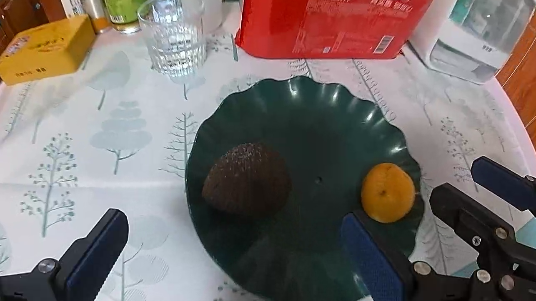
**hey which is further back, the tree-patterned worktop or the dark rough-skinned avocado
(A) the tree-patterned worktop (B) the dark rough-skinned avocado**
(A)

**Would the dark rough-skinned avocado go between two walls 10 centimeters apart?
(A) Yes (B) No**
(A)

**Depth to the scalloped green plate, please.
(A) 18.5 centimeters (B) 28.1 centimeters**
(B)

